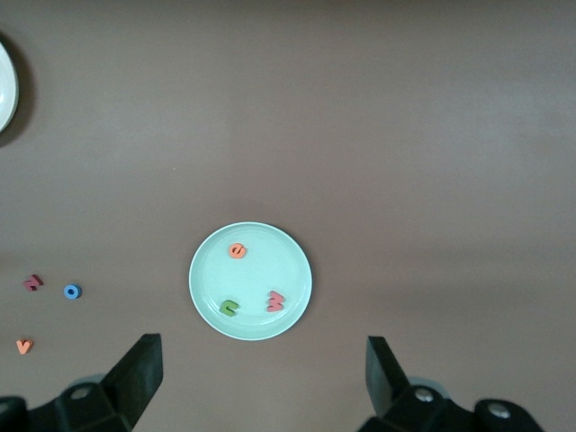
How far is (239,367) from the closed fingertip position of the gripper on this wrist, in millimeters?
494

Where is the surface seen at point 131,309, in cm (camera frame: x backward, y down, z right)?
(-60.1, 15.9, -27.5)

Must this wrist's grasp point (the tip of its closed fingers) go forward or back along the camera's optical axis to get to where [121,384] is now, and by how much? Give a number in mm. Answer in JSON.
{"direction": "back", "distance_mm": 50}

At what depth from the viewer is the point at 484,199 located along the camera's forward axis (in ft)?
1.821

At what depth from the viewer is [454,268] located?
57.1cm

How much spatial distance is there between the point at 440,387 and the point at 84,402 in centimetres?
63.8

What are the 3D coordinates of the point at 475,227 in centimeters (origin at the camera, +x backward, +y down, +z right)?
(-56.1, 1.6, 30.1)

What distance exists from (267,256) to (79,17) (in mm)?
478

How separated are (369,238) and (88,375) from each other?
1.817ft

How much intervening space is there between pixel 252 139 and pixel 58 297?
43.7 cm

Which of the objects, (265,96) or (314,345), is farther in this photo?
(314,345)

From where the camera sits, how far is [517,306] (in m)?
0.575

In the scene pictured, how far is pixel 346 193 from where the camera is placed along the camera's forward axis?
0.561m

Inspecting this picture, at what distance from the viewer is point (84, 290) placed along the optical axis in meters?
0.599

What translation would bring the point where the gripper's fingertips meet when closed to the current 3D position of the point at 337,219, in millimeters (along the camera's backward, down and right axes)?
(-404, -57, 87)

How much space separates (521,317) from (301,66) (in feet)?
1.795

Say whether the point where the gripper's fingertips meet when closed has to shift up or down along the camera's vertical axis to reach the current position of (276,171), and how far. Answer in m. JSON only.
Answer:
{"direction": "up", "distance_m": 0.134}

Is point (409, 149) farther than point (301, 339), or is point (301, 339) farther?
point (301, 339)

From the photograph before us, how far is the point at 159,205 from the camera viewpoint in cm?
57.5

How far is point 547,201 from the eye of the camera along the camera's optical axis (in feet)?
1.811

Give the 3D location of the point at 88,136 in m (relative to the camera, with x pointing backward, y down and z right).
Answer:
(-0.564, -0.132, -0.329)

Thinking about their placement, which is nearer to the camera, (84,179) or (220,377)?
(84,179)

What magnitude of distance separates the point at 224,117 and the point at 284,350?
40.3 cm

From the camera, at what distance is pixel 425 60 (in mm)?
531

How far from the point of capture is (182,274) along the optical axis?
589mm
